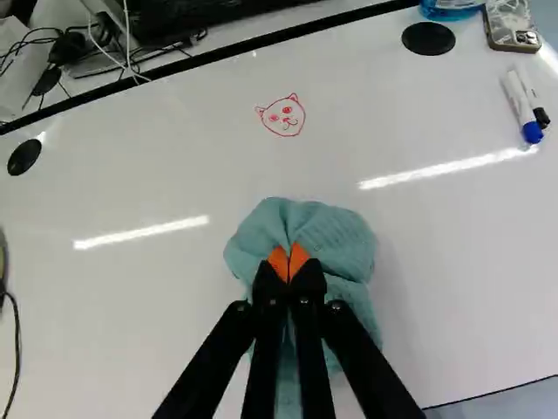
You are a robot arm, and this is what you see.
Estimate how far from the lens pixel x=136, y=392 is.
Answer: 24.9 cm
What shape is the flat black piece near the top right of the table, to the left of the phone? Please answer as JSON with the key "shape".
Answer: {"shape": "round"}
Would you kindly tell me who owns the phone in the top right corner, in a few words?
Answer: Sorry, the photo can't tell.
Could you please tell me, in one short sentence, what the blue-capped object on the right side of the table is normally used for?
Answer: It is a marker, normally used for writing or drawing.
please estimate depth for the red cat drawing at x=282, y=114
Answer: 35.4 cm
